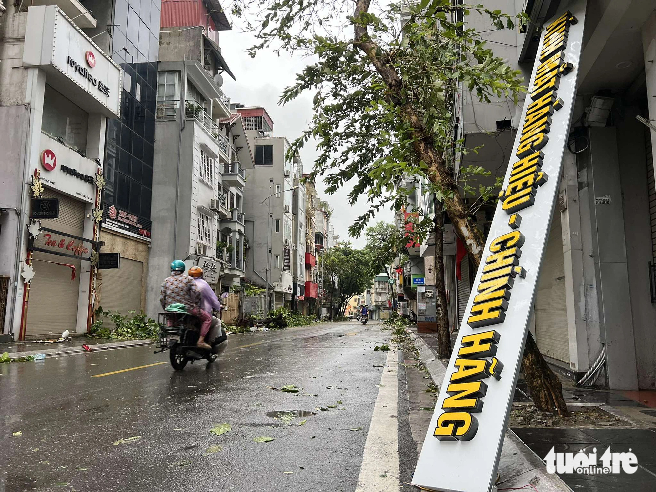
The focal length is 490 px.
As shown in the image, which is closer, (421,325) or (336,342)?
(336,342)

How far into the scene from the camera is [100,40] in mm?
21562

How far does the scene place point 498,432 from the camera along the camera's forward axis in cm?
294

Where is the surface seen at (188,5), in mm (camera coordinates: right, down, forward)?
(-9153, -15742, 32094)

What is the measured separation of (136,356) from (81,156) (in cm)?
1095

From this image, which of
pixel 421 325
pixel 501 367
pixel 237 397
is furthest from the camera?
pixel 421 325

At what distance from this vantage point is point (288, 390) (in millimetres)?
6297

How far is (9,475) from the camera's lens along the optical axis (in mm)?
3033

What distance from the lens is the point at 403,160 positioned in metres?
7.12

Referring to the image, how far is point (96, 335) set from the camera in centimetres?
1917

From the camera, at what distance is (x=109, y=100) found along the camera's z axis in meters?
20.3

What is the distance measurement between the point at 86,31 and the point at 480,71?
21.6 metres

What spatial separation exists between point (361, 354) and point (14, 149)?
42.2ft

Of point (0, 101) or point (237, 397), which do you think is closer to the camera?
point (237, 397)

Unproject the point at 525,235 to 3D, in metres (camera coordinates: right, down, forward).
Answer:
(1.61, -0.09, 3.98)

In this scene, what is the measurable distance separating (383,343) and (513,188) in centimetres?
1274

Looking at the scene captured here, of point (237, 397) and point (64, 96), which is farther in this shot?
point (64, 96)

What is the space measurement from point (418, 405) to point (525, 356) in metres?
1.45

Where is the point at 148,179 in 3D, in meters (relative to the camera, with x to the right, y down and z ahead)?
(-9.63, -3.56, 26.31)

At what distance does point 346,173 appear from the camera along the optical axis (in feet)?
30.3

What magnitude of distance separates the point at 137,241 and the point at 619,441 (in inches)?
954

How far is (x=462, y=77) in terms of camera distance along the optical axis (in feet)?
18.8

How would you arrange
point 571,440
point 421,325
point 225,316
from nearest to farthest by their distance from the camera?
point 571,440
point 421,325
point 225,316
